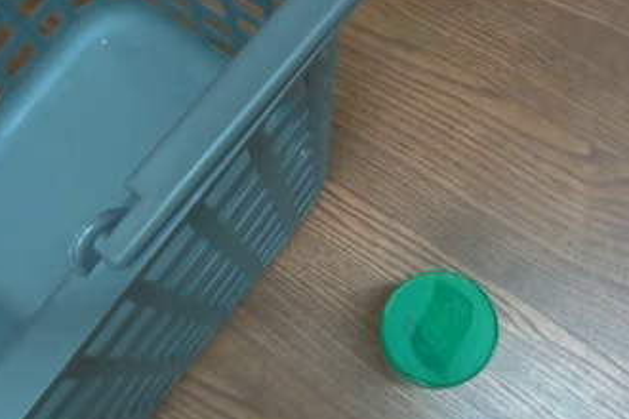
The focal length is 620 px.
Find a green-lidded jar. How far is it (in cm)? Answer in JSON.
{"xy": [441, 317], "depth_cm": 34.9}
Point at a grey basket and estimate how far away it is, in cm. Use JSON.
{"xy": [21, 119], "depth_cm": 44.5}
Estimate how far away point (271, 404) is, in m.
0.431
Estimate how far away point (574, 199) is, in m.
0.436
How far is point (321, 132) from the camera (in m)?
0.321
